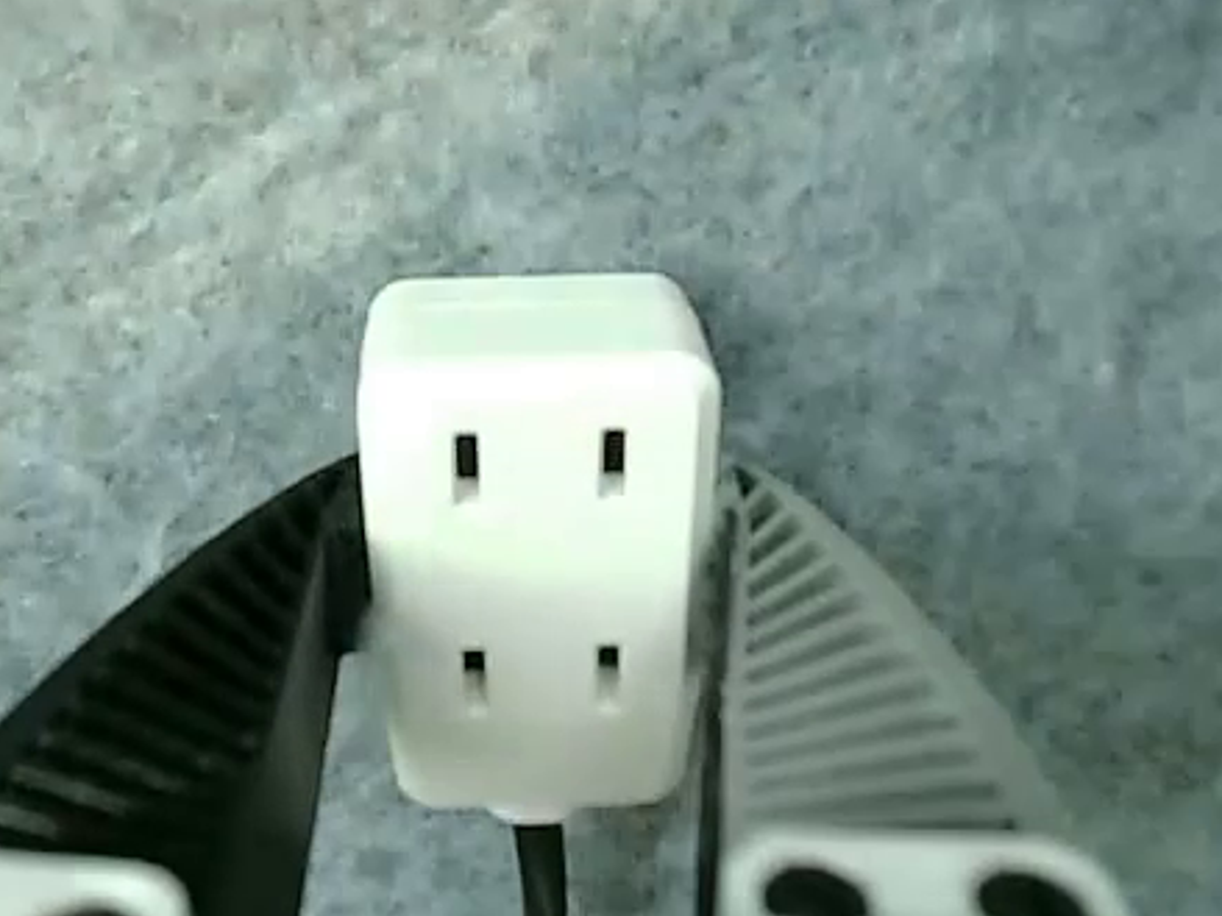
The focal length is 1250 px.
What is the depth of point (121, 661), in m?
0.096
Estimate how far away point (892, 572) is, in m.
0.138
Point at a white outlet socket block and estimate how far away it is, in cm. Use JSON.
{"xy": [538, 382], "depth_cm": 10.5}
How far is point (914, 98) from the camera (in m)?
0.115
